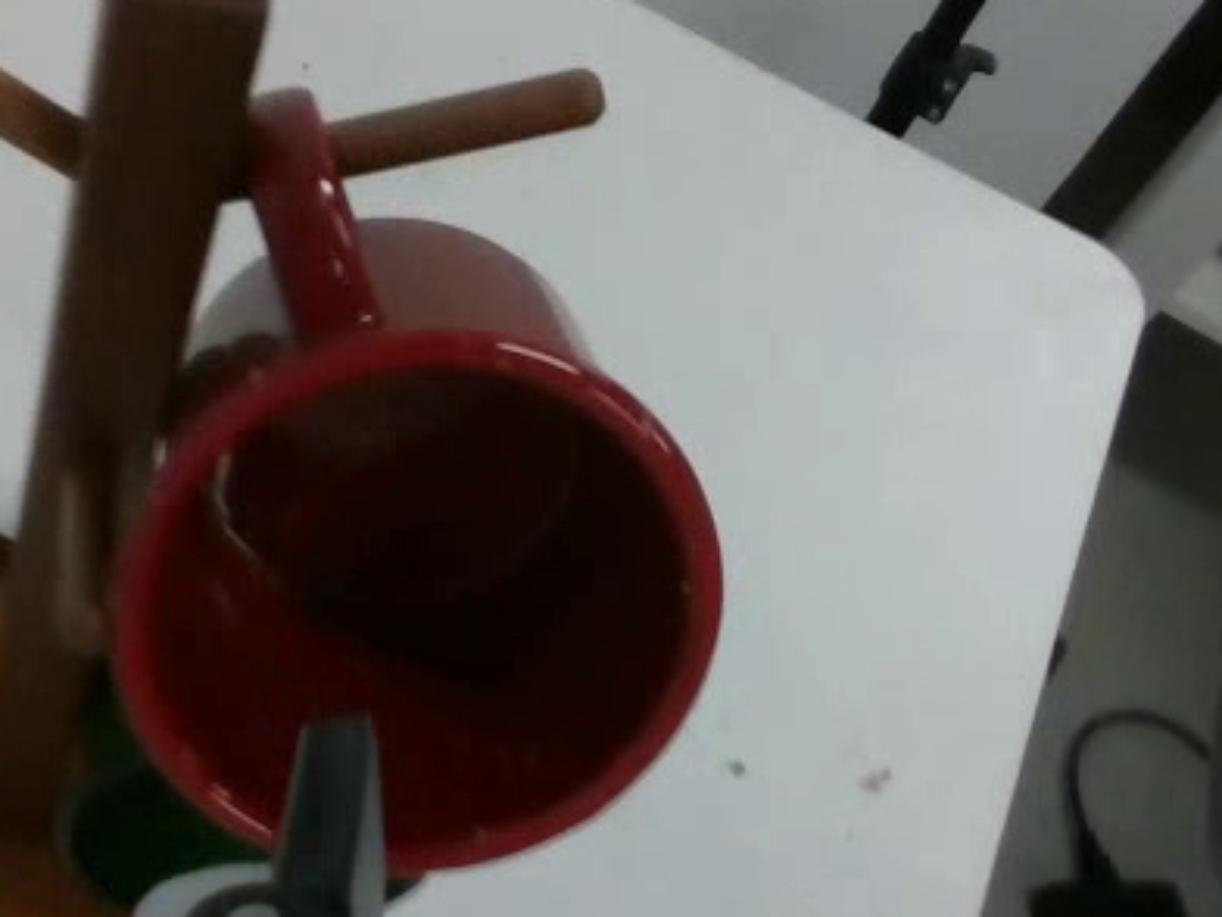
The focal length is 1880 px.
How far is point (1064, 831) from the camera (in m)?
1.258
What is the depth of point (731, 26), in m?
1.222
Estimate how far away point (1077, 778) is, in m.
1.285
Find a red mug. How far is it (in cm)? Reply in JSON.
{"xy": [419, 522], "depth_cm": 39.3}
